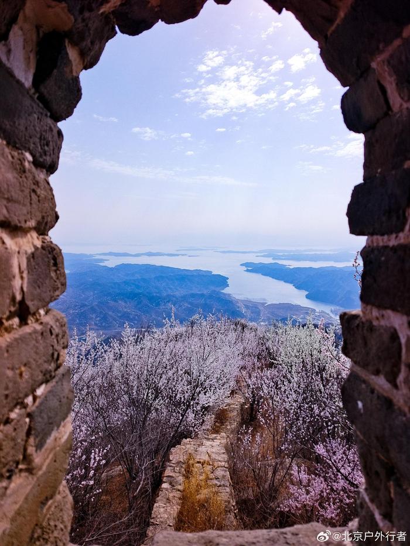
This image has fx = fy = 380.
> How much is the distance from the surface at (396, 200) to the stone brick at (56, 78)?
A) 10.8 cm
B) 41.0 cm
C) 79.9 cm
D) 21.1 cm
C) 79.9 cm
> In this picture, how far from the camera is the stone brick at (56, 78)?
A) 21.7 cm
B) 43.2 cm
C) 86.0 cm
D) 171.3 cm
C) 86.0 cm
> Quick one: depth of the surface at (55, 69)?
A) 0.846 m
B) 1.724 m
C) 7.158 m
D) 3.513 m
A) 0.846 m
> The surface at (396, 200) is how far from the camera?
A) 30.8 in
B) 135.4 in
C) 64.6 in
A) 30.8 in
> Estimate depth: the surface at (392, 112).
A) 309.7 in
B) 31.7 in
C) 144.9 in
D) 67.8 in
B) 31.7 in
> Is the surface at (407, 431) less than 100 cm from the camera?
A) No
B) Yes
B) Yes
